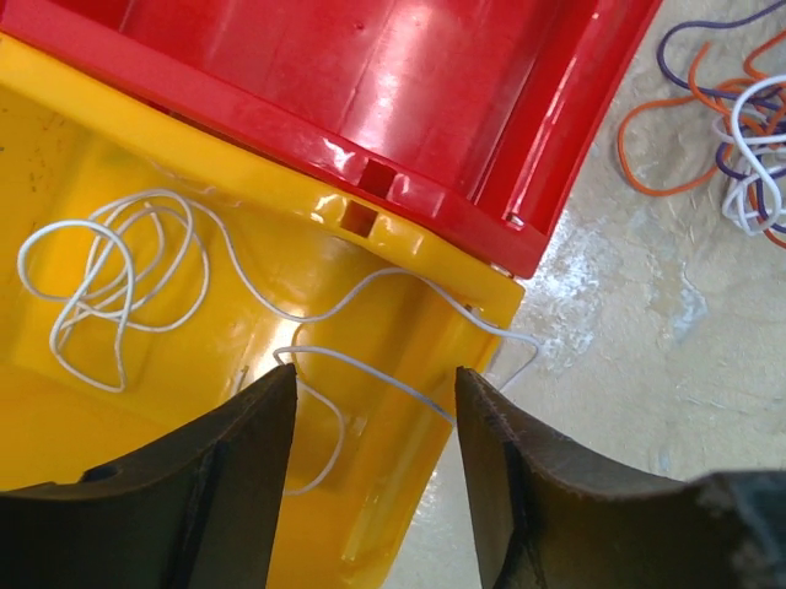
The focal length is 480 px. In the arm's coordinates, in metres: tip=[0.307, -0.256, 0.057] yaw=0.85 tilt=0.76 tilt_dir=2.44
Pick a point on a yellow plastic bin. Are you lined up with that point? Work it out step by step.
Yellow plastic bin: pixel (82, 146)
Spot straight below the gripper: (380, 352)
Error right in the picture ≈ -0.109 m
Error up in the picture ≈ 0.077 m
Picture right, in the arm's axes = (cos(yaw), sin(yaw)) = (cos(0.85), sin(0.85)) = (0.660, 0.751)
Picture up, in the arm's axes = (-sin(yaw), cos(yaw)) = (-0.751, 0.660)
Move = error right × picture right + error up × picture up = -0.109 × (0.660, 0.751) + 0.077 × (-0.751, 0.660) = (-0.130, -0.031) m
New position = tip + move = (0.307, -0.256) + (-0.130, -0.031) = (0.177, -0.287) m
Length of the move = √((-0.130)² + (-0.031)²) = 0.134 m
Lined up (within 0.02 m)? 0.134 ≥ 0.02, so no
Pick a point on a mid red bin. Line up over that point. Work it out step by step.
Mid red bin: pixel (448, 111)
Spot straight below the gripper: (380, 352)
Error right in the picture ≈ 0.025 m
Error up in the picture ≈ 0.091 m
Picture right, in the arm's axes = (cos(yaw), sin(yaw)) = (cos(0.85), sin(0.85)) = (0.660, 0.751)
Picture up, in the arm's axes = (-sin(yaw), cos(yaw)) = (-0.751, 0.660)
Move = error right × picture right + error up × picture up = 0.025 × (0.660, 0.751) + 0.091 × (-0.751, 0.660) = (-0.052, 0.079) m
New position = tip + move = (0.307, -0.256) + (-0.052, 0.079) = (0.255, -0.177) m
Length of the move = √((-0.052)² + 0.079²) = 0.095 m
Lined up already (within 0.02 m)? 0.095 ≥ 0.02, so no
